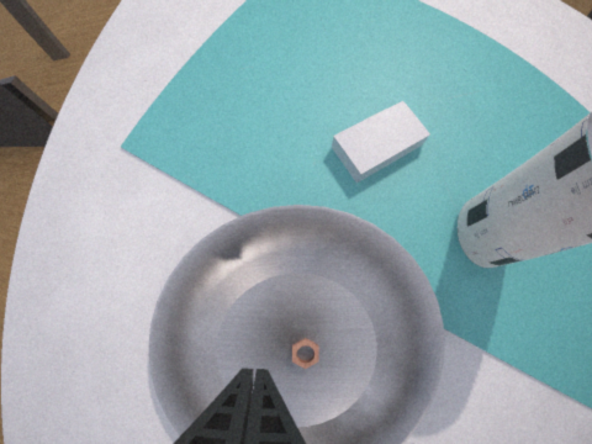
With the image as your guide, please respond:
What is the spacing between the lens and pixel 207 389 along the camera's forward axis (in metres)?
0.17

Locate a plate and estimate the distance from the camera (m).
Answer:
(291,300), 0.192 m

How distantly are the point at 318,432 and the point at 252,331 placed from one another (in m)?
0.08

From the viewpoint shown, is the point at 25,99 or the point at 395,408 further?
the point at 25,99

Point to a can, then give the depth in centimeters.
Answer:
(561, 196), 10.0 centimeters

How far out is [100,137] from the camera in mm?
230

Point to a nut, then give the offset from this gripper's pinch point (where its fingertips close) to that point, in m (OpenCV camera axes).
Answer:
(312, 359), offset (0.025, 0.028, 0.075)

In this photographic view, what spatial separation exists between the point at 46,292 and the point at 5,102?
1.39 metres

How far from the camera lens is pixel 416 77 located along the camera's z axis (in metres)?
0.24

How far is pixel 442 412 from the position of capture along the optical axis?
17.7 cm

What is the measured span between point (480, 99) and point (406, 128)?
0.10 metres

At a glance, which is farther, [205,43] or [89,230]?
[205,43]

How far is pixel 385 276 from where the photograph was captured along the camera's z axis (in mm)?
185

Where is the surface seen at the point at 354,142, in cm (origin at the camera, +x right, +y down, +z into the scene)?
(4.0, -5.3, 20.4)

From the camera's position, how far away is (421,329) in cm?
17.4

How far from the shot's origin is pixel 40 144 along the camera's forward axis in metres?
1.26

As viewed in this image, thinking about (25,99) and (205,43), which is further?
(25,99)

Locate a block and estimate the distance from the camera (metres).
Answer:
(379, 141), 0.204 metres

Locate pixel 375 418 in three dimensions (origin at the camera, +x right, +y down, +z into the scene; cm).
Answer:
(5.3, 12.3, 16.6)

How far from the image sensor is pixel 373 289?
18.8 centimetres

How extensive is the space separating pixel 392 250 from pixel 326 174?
0.07m
